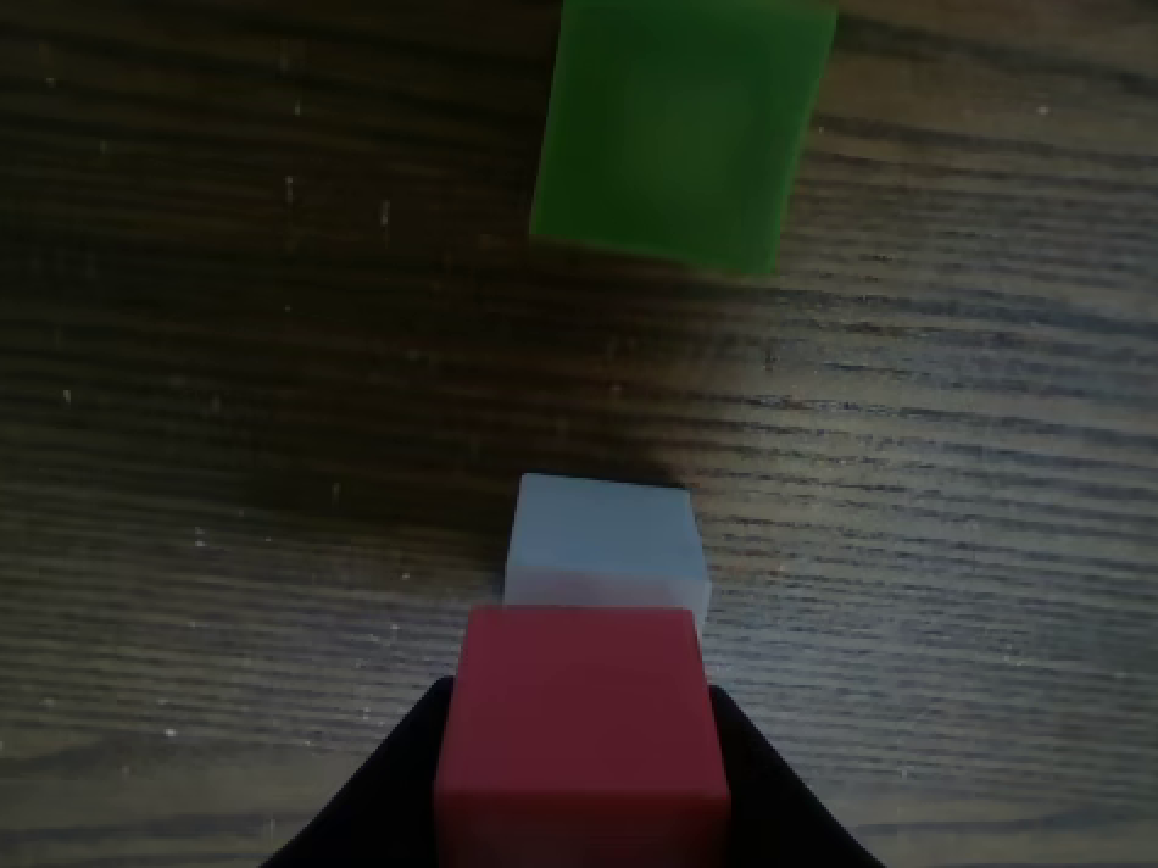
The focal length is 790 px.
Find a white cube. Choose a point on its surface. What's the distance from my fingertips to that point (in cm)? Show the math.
Where the fingertips would meet: at (569, 733), depth ≈ 9.6 cm
White cube: at (605, 542), depth ≈ 10.5 cm
Ahead = object depth - fingertip depth = 10.5 - 9.6 = 0.9 cm
Right of the fingertips ≈ 0.5 cm
Down from the fingertips ≈ -2.2 cm
Straight-line distance = √(ahead² + right² + down²) = √(0.9² + 0.5² + (-2.2)²) = 2.4 cm
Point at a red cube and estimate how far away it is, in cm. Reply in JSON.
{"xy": [583, 727], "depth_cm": 7.6}
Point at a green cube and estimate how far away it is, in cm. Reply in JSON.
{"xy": [676, 123], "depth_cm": 7.5}
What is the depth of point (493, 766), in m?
0.072
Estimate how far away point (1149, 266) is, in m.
0.107
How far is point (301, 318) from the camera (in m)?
0.112
